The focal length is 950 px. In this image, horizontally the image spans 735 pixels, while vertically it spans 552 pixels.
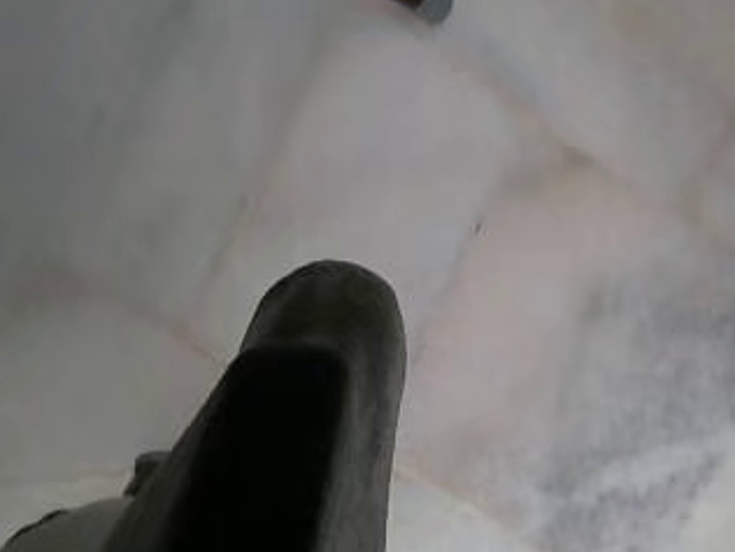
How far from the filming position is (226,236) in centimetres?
64.6

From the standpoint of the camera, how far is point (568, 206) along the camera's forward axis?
0.644 meters

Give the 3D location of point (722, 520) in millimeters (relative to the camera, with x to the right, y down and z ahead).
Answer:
(246, 170, 632)

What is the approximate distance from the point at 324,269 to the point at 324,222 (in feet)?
1.789

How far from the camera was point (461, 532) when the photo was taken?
637 mm

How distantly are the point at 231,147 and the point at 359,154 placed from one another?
85 mm

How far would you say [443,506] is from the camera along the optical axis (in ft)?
2.094

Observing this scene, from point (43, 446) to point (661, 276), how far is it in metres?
0.428

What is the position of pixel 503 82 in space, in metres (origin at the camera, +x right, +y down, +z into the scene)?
(0.096, -0.135, 0.648)

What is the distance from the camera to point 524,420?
639 millimetres

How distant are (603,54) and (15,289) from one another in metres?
0.427

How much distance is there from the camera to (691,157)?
0.645 meters

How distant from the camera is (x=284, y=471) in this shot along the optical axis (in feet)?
0.209

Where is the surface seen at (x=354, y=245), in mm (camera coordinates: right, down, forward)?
(-7, -21, 645)

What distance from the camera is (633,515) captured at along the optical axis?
0.634 m

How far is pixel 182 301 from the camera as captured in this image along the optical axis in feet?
2.116

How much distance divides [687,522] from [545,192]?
0.249 meters

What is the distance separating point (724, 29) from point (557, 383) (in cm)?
28.2

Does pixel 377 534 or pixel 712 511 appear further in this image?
pixel 712 511
